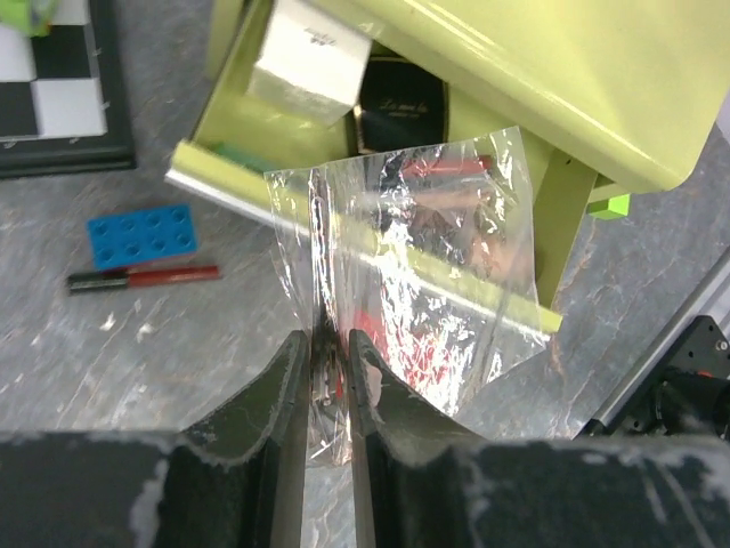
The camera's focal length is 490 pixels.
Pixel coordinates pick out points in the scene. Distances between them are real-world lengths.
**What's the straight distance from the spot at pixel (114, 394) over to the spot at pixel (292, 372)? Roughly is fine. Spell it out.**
twenty-nine centimetres

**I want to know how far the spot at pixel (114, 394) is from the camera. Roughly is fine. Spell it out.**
thirty-three centimetres

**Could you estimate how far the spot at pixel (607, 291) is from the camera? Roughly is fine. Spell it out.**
fifty centimetres

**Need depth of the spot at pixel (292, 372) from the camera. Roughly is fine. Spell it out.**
ten centimetres

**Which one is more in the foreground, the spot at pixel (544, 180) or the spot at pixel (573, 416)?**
the spot at pixel (544, 180)

